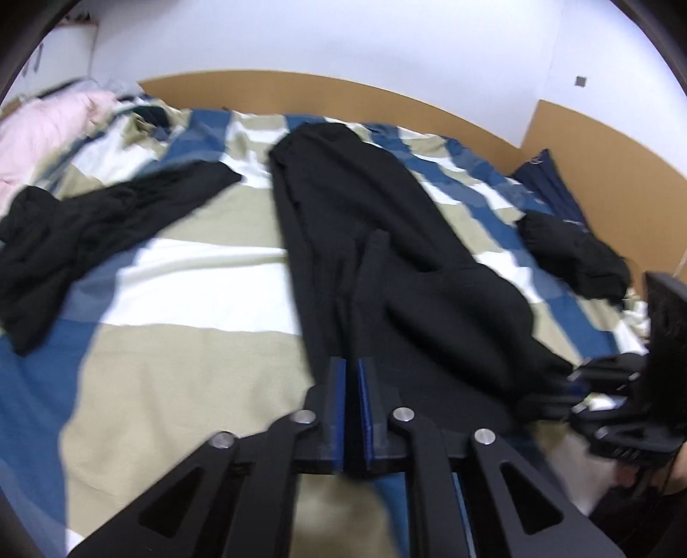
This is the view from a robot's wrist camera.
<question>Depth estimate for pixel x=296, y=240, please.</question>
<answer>Close to 25.9 centimeters.</answer>
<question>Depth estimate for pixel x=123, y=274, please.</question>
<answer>Close to 17.3 centimeters.</answer>
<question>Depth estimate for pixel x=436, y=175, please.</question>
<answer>Close to 64.8 centimeters.</answer>
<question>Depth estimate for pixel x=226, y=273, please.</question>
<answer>Close to 21.6 centimeters.</answer>
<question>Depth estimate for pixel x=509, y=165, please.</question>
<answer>Close to 104.9 centimeters.</answer>
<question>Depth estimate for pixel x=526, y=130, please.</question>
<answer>Close to 91.3 centimeters.</answer>
